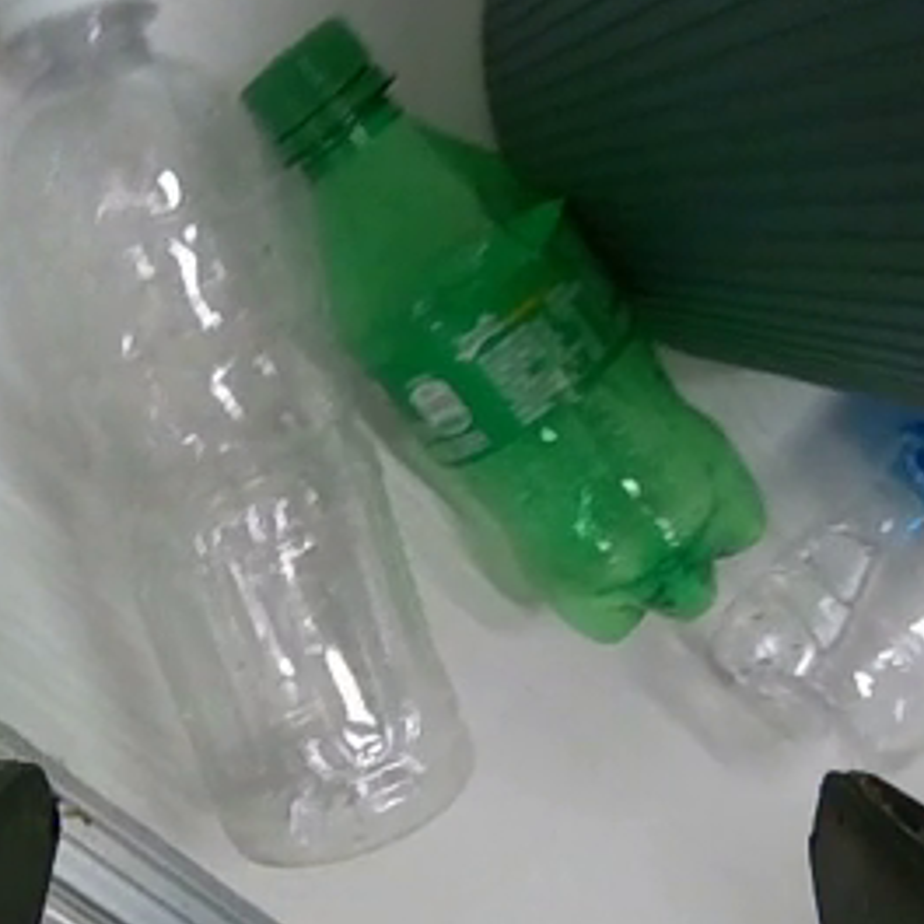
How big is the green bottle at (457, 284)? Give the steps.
Real size ≈ 15.9 cm
Opposite edges: (293, 50), (691, 617)
Apparent size = √((691 - 293)² + (617 - 50)²) = 693 px
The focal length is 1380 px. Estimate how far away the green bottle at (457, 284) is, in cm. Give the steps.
Depth = focal length × real size / apparent size = 1380 × 15.9 / 693 = 31.7 cm
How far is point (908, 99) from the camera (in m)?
0.18
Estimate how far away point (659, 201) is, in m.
0.28
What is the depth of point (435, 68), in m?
0.34
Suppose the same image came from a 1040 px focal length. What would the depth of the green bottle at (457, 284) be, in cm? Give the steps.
Depth = focal length × real size / apparent size = 1040 × 15.9 / 693 = 23.9 cm
